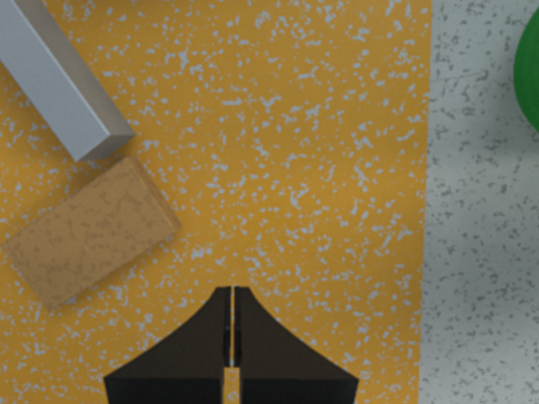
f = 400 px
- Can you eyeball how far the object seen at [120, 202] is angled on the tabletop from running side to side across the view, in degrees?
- ~32°.
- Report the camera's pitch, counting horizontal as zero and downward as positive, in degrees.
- ~80°.
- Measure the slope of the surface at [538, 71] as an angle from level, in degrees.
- ~88°.
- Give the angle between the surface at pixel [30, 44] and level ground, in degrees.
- ~0°.
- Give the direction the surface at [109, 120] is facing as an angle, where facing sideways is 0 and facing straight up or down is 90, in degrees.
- ~0°.
